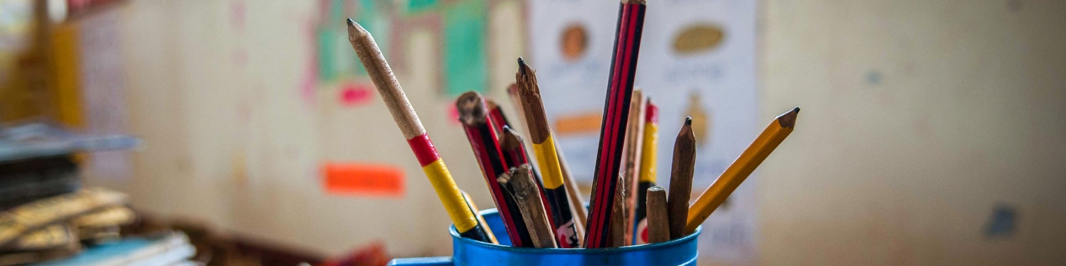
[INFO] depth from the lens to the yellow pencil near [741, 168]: 0.23 m.
